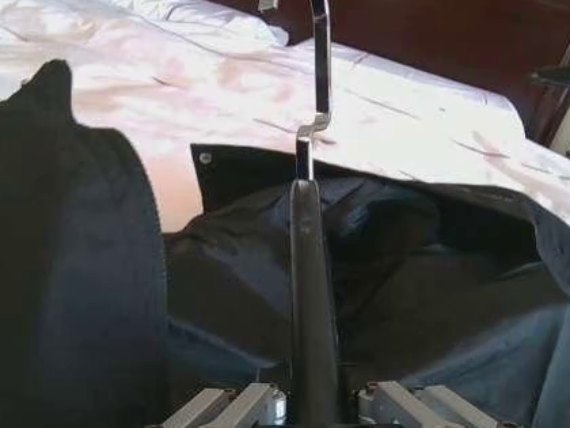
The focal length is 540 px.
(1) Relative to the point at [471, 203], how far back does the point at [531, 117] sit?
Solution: 1.33 metres
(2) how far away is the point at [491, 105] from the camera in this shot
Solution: 1.49 metres
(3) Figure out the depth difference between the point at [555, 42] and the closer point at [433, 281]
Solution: 1.34 metres
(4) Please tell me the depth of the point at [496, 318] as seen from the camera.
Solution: 0.33 metres
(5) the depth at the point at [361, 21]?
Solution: 1.86 metres
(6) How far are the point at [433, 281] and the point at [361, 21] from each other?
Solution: 1.65 metres
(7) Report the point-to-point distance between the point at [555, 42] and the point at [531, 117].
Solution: 0.23 metres
